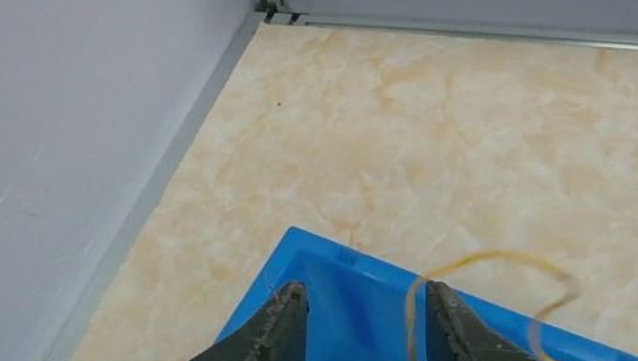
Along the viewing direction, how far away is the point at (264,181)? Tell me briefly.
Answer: Looks like 0.468m.
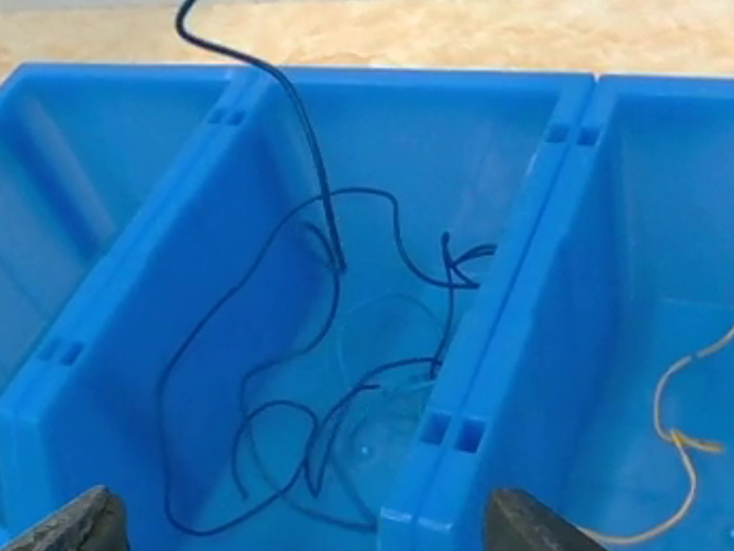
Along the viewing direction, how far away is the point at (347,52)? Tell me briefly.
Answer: Looks like 0.640m.
